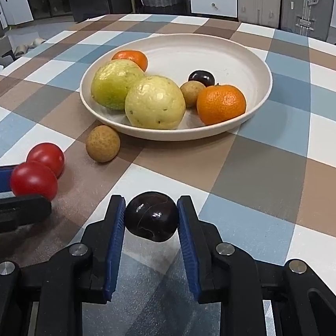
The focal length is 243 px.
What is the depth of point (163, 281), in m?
0.124
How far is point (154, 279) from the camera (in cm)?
12.6
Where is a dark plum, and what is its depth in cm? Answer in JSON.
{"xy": [201, 77], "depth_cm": 22.0}
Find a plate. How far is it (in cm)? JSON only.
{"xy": [265, 77], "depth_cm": 21.4}
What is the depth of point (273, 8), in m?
1.212
